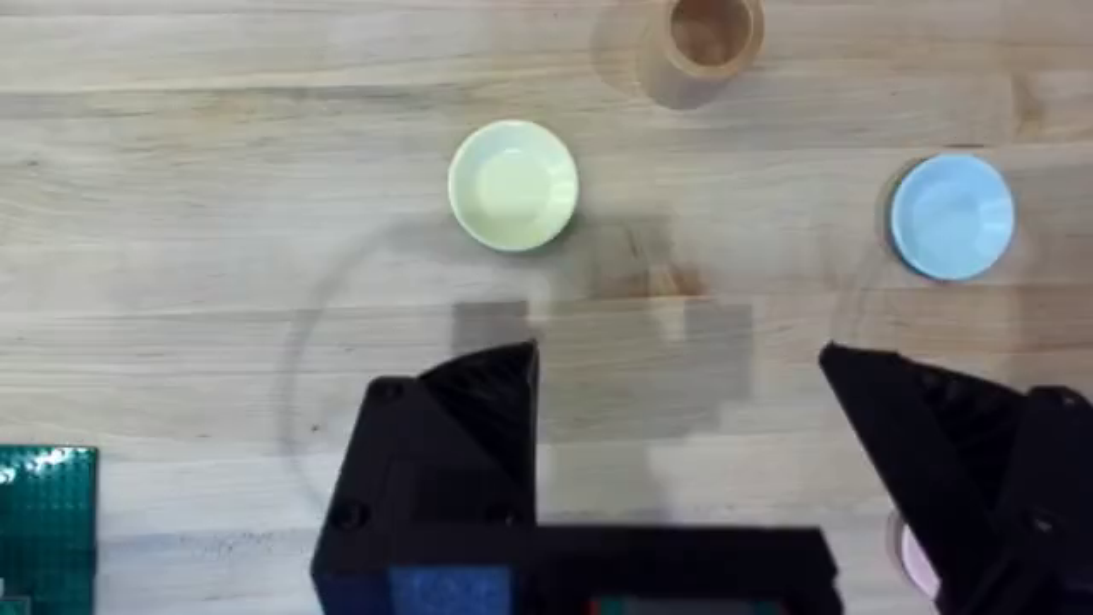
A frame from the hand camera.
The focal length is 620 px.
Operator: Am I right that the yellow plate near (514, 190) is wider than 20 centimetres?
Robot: No
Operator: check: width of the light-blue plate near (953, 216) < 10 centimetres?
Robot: Yes
